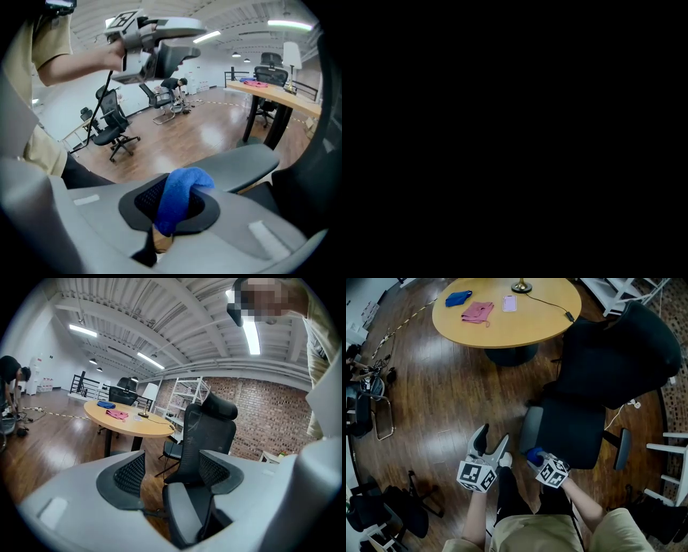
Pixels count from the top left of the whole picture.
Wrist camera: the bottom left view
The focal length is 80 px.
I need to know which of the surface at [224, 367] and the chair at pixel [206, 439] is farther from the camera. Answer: surface at [224, 367]
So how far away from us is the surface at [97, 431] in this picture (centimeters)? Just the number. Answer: 124.2
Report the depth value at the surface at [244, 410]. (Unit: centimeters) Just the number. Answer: 153.2
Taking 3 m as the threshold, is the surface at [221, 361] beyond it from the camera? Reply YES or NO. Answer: NO.
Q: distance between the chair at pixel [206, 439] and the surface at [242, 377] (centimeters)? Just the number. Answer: 228.7
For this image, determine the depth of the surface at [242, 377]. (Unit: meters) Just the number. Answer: 1.641
